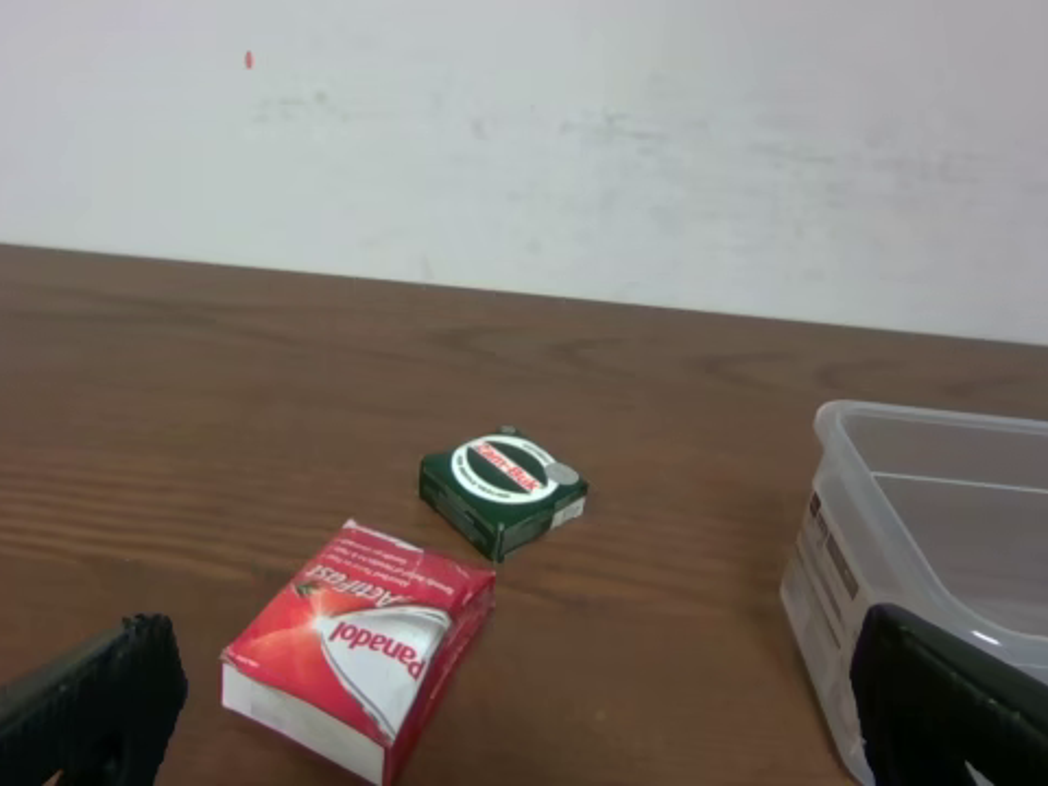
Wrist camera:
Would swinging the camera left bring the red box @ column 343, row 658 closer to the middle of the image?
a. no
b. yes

b. yes

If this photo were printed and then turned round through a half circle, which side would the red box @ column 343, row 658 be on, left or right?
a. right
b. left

a. right

